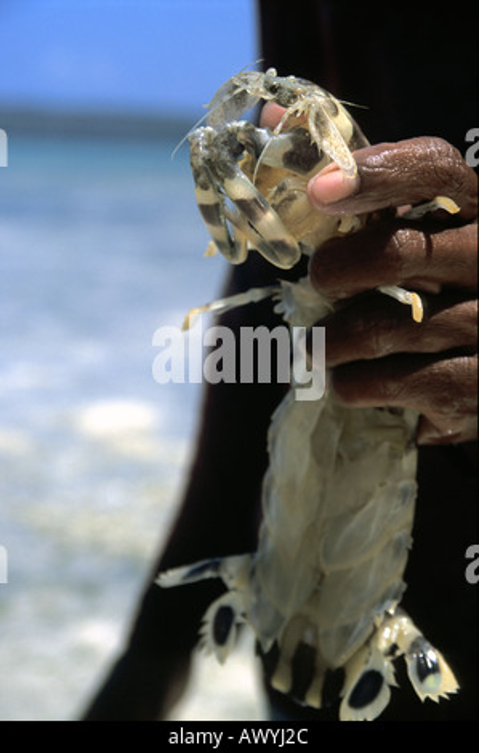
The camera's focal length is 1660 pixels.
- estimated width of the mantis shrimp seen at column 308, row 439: 0.042 m
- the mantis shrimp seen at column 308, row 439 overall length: 0.190 m
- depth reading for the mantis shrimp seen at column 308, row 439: 0.484 m
